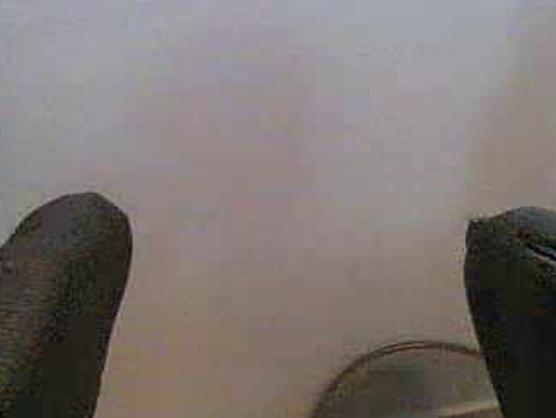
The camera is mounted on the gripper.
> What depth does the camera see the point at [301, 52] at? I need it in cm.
approximately 52.6 centimetres
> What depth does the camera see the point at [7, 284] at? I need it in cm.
approximately 7.1 centimetres
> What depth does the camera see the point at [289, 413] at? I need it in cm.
approximately 85.3 centimetres
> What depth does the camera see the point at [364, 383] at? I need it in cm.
approximately 82.0 centimetres
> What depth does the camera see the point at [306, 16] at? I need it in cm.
approximately 50.7 centimetres
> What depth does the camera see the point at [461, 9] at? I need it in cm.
approximately 52.4 centimetres
